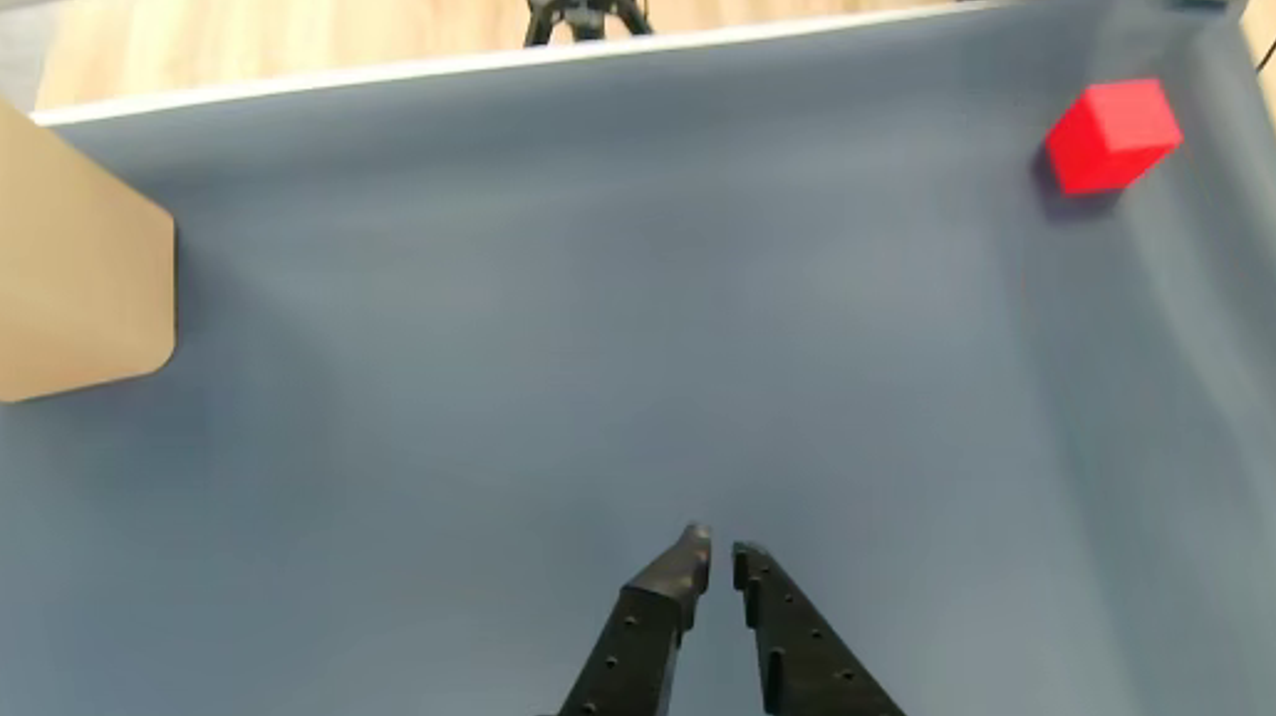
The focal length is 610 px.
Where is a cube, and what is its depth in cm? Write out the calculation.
Pixel: (1113, 135)
Edge pixels: (1077, 100), (1141, 176)
Size in pixels = √((1141 - 1077)² + (176 - 100)²) = 99 px
Real size ≈ 4.5 cm
Distance = focal length · real size / size in pixels = 610 · 4.5 / 99 = 27.7 cm
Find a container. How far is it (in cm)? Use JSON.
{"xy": [33, 251], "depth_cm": 20.3}
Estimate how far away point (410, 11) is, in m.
1.39
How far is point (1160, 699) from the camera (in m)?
0.23
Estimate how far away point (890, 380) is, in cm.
25.8
